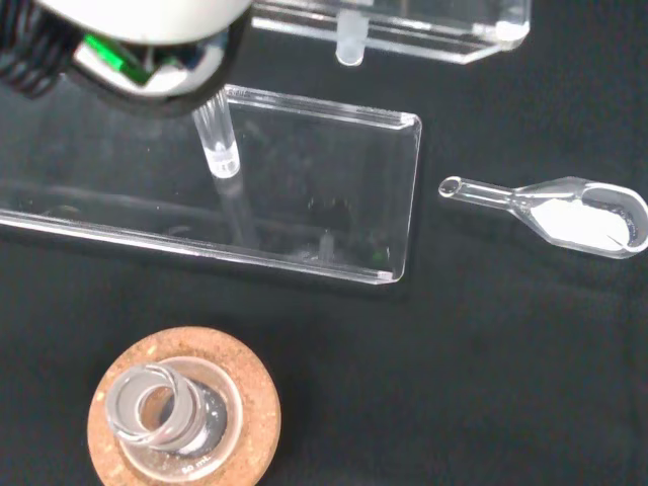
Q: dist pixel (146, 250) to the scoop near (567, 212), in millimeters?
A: around 211 mm
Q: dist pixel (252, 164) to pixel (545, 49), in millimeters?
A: around 182 mm
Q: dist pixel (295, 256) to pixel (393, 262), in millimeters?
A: around 50 mm
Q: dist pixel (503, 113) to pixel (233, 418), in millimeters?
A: around 218 mm
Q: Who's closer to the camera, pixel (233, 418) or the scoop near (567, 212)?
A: pixel (233, 418)
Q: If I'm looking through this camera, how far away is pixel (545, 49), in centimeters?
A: around 35.9 cm
